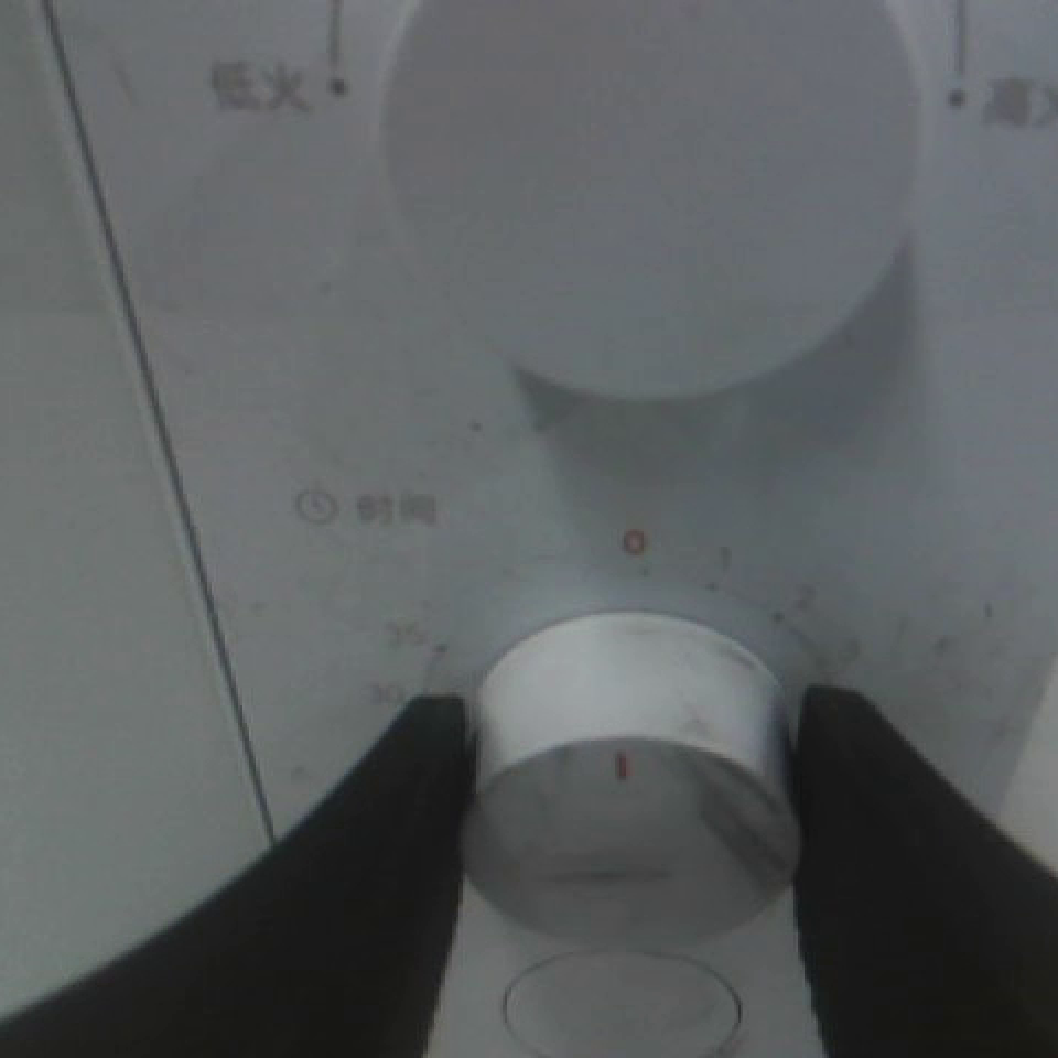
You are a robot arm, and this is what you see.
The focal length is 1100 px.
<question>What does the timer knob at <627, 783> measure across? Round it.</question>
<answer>3 cm.</answer>
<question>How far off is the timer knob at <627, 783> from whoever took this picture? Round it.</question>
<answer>11 cm.</answer>
